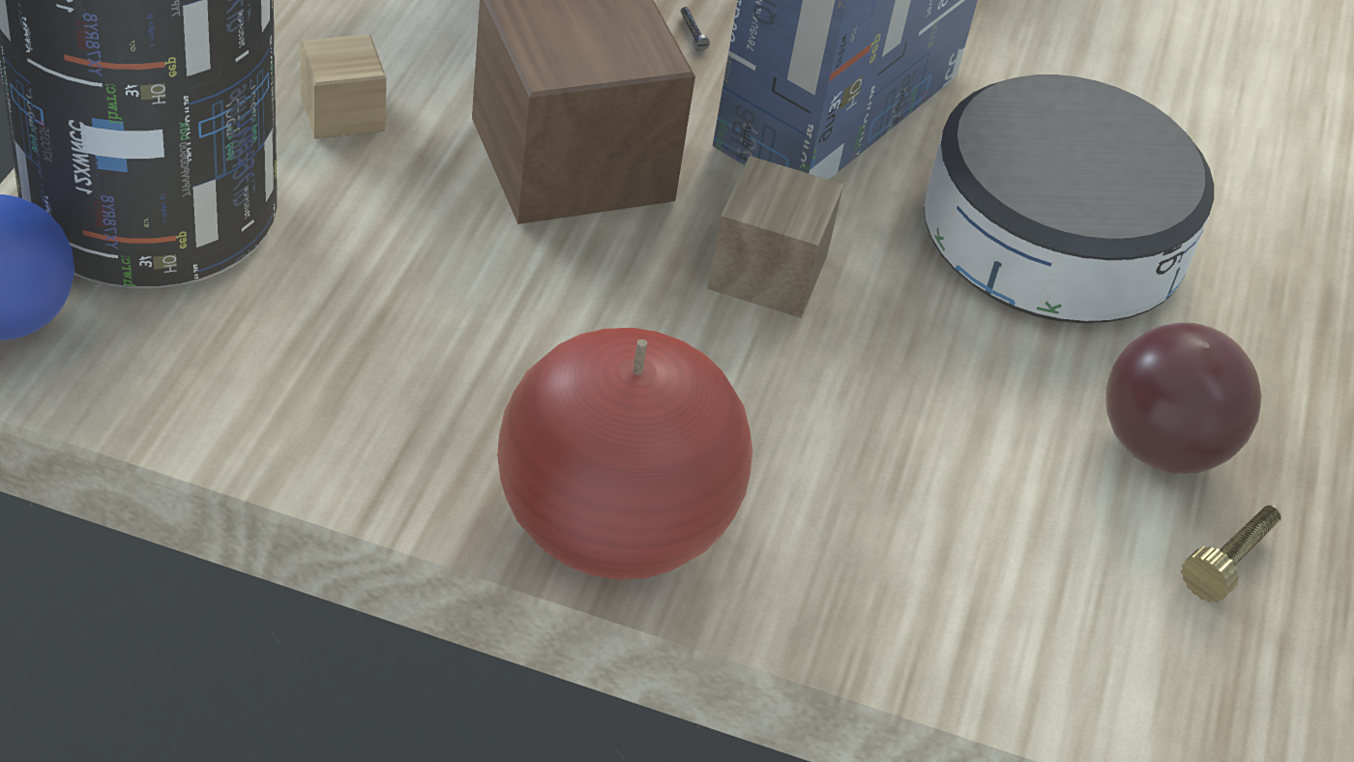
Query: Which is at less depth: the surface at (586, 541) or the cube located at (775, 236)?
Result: the surface at (586, 541)
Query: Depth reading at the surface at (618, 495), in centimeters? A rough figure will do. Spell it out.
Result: fifty-two centimetres
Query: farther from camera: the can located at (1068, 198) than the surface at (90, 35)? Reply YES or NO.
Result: YES
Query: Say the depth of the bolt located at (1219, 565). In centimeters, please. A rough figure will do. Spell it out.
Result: fifty-seven centimetres
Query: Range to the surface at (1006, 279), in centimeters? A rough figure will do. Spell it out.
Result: sixty-four centimetres
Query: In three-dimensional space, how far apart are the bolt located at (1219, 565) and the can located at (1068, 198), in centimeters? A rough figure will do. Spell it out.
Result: thirteen centimetres
